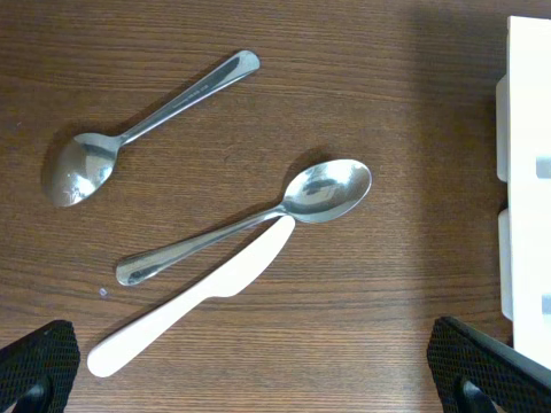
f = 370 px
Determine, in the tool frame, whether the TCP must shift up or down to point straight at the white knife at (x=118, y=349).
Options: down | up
down
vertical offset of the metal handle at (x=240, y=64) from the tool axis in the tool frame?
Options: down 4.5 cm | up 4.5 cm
up 4.5 cm
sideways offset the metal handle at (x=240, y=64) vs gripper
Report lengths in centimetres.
left 1.1 cm
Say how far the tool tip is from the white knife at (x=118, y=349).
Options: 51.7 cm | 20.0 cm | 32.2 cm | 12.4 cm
20.0 cm
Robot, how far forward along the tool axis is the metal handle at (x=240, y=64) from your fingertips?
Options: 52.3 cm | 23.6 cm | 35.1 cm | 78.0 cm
23.6 cm
